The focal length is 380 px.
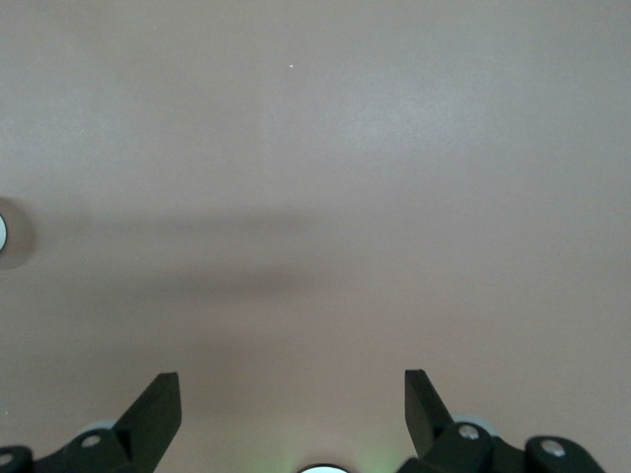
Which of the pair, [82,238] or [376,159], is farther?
[82,238]

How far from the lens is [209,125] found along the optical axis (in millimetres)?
579

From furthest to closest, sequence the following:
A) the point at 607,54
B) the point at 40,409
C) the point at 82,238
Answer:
the point at 40,409 → the point at 82,238 → the point at 607,54

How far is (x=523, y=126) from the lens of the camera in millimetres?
564

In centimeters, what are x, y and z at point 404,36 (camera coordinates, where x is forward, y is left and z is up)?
(54.5, -12.5, 29.0)

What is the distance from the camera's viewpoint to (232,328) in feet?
2.104

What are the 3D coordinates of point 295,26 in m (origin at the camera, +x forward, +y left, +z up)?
(0.547, 0.033, 0.306)

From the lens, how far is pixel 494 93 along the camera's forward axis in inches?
21.92

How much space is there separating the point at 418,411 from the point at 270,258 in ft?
1.646

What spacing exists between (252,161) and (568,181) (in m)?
0.484

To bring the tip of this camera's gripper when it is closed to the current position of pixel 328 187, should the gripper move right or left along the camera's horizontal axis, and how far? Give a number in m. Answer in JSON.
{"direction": "right", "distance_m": 0.028}

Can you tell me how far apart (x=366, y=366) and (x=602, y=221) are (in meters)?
0.440

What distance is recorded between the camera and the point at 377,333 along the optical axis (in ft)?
2.086

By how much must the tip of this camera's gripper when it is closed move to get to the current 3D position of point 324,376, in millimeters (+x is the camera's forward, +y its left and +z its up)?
(489, -23, -179)

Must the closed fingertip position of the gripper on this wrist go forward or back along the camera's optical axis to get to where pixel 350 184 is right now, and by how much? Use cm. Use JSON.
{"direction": "forward", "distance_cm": 42.6}

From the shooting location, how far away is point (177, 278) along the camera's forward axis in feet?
2.062

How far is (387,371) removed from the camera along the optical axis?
0.648m

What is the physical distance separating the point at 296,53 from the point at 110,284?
0.475m

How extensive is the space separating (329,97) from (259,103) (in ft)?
0.345

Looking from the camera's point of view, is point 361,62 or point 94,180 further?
point 94,180

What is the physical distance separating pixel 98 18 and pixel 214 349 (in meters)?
0.541

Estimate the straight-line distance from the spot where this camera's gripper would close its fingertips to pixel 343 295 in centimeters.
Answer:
46.5

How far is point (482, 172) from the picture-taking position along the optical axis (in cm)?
58.0

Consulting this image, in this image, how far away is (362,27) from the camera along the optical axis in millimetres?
545

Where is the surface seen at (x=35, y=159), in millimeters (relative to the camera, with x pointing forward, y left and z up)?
(597, 446, 125)

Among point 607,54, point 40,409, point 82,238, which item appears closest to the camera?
point 607,54

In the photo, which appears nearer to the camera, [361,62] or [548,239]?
[361,62]
